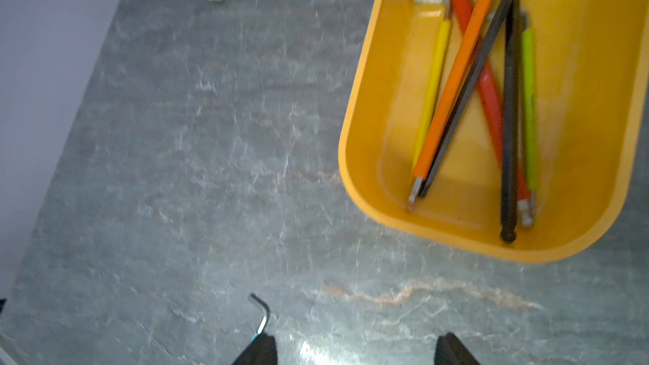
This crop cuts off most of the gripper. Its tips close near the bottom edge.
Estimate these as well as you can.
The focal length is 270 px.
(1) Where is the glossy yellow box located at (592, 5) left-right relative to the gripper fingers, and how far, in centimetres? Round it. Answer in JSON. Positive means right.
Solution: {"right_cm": 18}
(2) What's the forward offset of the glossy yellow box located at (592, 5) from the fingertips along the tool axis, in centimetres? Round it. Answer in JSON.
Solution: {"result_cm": 19}
